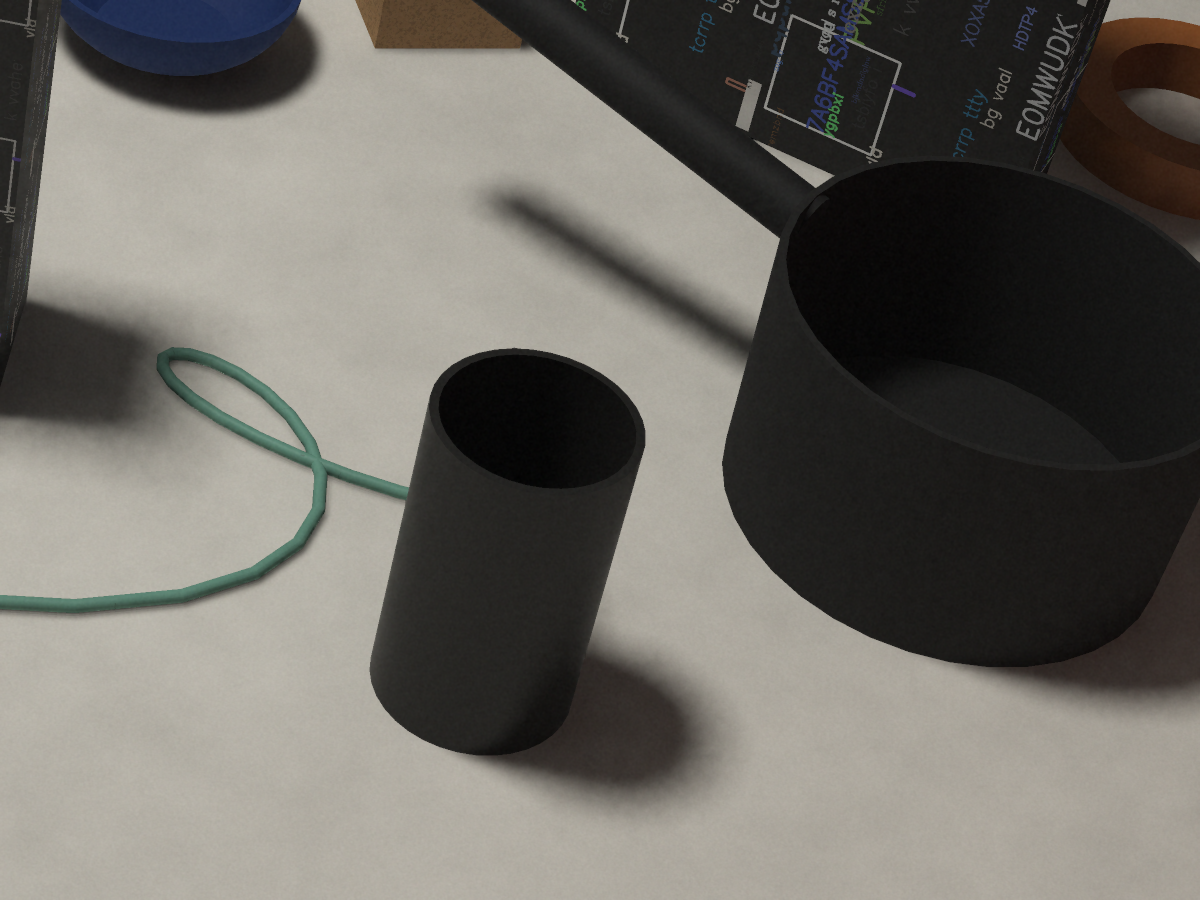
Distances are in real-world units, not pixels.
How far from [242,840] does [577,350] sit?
11.16 inches

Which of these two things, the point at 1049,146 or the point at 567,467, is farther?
the point at 1049,146

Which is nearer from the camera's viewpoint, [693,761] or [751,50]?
[693,761]

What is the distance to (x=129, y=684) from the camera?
103.5 centimetres

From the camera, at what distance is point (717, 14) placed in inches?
51.64

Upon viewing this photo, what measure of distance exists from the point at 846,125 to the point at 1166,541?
26.8 cm

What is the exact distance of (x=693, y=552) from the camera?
113.8cm

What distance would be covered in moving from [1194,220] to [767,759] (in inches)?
15.80

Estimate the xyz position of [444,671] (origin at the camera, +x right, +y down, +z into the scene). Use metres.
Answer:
(-0.049, 0.070, 1.023)

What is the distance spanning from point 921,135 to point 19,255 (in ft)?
1.26

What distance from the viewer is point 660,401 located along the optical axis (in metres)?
1.20

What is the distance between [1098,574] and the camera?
3.628 feet

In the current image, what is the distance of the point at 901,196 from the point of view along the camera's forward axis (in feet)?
3.90

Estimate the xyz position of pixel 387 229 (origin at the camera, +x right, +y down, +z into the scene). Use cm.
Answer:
(-8.1, -8.4, 124.1)

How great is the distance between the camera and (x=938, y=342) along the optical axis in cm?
123.8

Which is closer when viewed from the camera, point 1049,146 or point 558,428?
point 558,428

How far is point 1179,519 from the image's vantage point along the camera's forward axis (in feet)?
3.67

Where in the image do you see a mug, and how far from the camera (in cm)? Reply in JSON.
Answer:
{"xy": [504, 549], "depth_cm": 98.5}
